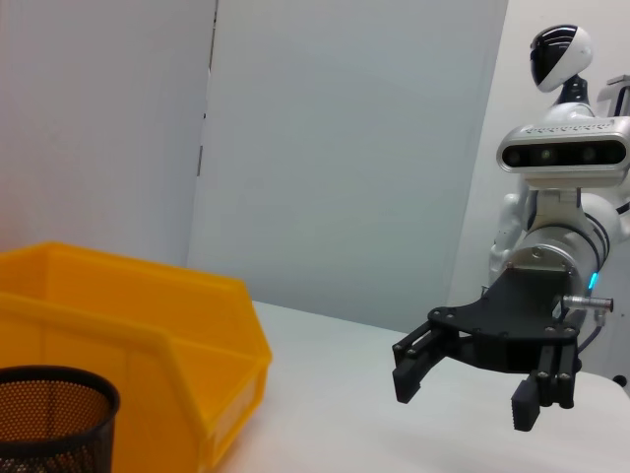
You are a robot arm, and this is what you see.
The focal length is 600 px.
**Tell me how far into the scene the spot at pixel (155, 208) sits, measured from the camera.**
760 millimeters.

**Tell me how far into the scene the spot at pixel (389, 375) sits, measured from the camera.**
656 millimeters.

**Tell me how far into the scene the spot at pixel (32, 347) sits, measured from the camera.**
399 millimeters.

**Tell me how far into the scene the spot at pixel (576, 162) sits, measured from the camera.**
409 millimeters.

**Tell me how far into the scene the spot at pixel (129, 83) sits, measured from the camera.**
647 millimeters.

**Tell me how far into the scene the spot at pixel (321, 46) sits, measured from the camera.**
825 millimeters.

